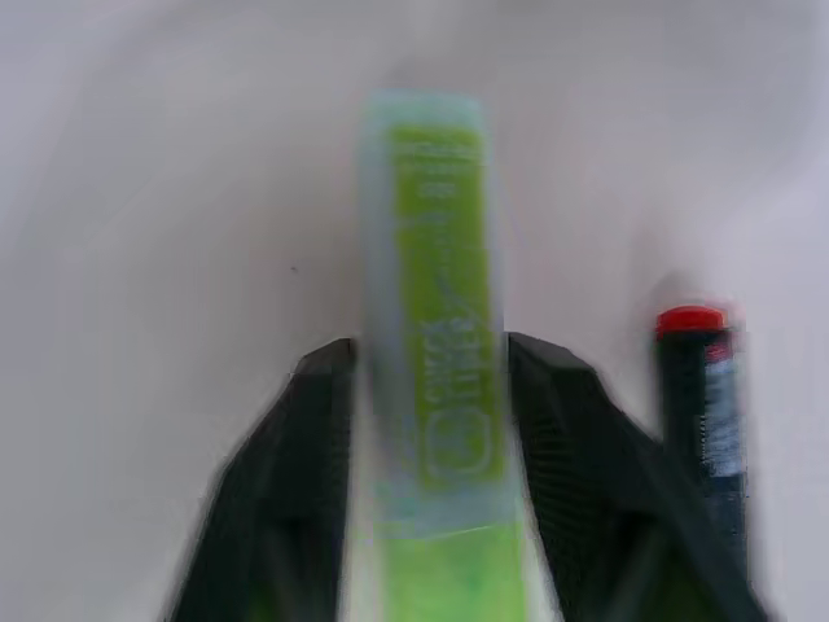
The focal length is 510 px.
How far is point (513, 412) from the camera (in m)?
0.088
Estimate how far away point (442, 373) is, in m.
0.089
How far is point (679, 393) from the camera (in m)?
0.130
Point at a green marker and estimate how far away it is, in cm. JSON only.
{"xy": [450, 486], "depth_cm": 8.9}
